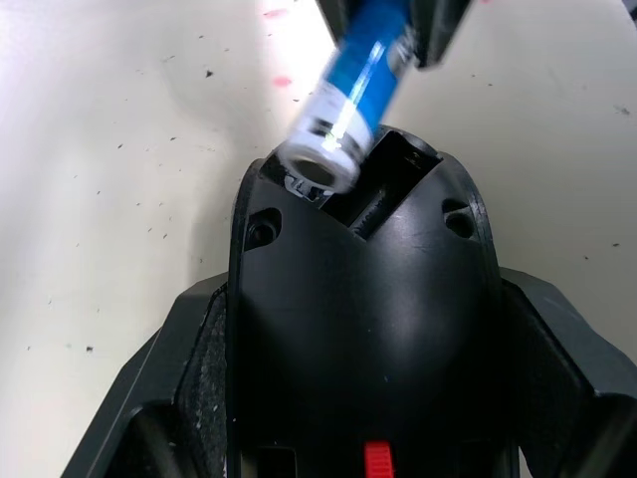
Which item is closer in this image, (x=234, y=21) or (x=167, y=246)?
(x=167, y=246)

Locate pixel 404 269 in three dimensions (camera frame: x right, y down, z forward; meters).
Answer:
(0.017, 0.006, 0.080)

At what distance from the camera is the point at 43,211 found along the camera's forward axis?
0.419 ft

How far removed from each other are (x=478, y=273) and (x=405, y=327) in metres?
0.019

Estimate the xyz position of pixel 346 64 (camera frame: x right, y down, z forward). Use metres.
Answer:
(0.005, -0.031, 0.068)

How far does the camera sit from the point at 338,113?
6.6 cm

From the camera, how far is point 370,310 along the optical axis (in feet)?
0.253

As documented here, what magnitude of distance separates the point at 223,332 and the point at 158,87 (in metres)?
0.110

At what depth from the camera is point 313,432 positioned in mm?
71

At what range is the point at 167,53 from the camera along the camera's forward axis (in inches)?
6.00

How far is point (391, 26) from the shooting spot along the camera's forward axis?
0.070 metres

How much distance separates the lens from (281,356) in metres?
0.075

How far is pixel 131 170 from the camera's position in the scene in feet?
0.430

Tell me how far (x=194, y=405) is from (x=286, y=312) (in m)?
0.024

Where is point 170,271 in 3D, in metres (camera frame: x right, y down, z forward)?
(-0.044, 0.009, 0.115)

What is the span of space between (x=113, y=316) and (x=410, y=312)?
8.4 cm

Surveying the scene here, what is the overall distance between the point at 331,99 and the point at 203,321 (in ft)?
0.147

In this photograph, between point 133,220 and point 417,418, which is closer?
point 417,418

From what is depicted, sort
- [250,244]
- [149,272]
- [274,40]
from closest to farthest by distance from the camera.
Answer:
1. [250,244]
2. [149,272]
3. [274,40]

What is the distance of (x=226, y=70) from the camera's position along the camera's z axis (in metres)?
0.146

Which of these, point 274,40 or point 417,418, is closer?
point 417,418

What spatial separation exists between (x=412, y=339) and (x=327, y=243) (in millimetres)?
25

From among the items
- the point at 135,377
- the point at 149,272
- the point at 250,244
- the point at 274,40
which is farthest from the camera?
the point at 274,40
